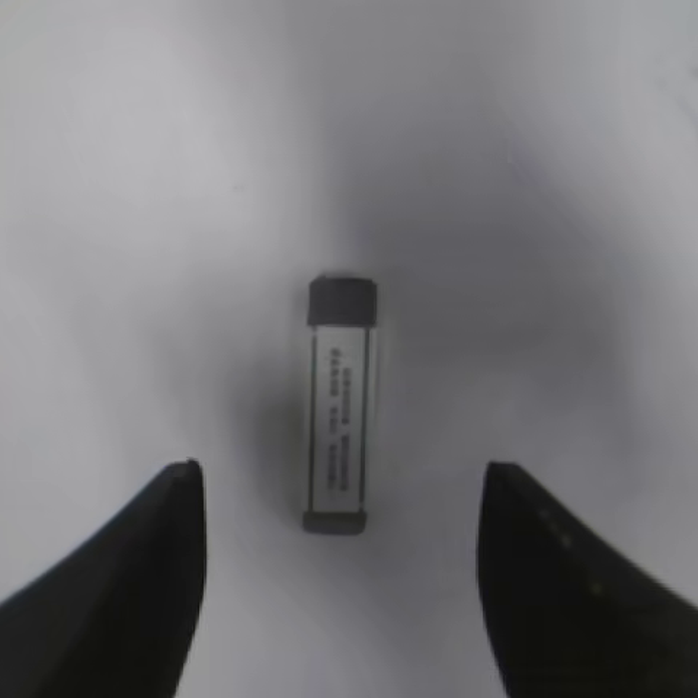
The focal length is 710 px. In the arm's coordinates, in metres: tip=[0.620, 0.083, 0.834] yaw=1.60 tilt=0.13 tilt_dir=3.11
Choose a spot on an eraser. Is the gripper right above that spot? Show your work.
Eraser: pixel (343, 400)
Going straight down, the gripper lands at: (337, 430)
Offset right in the picture ≈ 0.001 m
Offset up in the picture ≈ 0.008 m
Picture right, in the arm's axes = (cos(yaw), sin(yaw)) = (cos(1.60), sin(1.60)) = (-0.029, 1.000)
Picture up, in the arm's axes = (-sin(yaw), cos(yaw)) = (-1.000, -0.029)
Move = offset right * picture right + offset up * picture up = 0.001 * (-0.029, 1.000) + 0.008 * (-1.000, -0.029) = (-0.008, 0.001) m
Target = tip + move = (0.620, 0.083) + (-0.008, 0.001) = (0.612, 0.084) m
Length of the move = sqrt((-0.008)^2 + 0.001^2) = 0.008 m
Lined up (within 0.02 m)? 0.008 < 0.02, so yes
